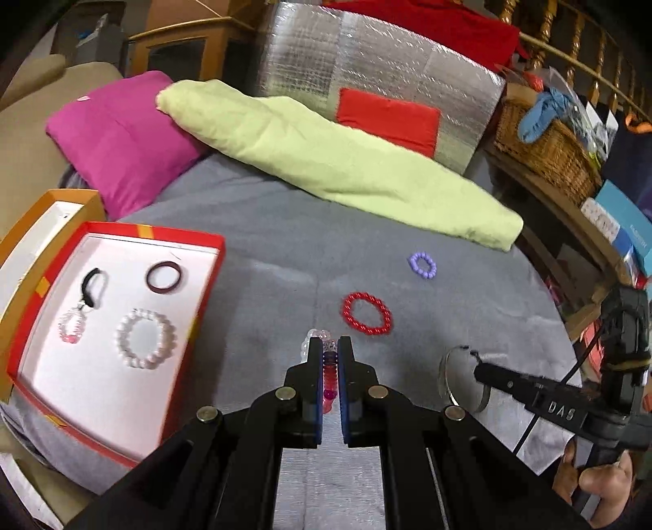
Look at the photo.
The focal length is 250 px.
Checking: how far is the surface at (304, 411) from the surface at (452, 184)? Give it in inches. Round it.

24

What's the spatial distance between the surface at (242, 389) and the surface at (316, 487)? Give it in inches. Round it.

4

Estimate depth: the surface at (316, 487). Give it in inches. Round it.

6

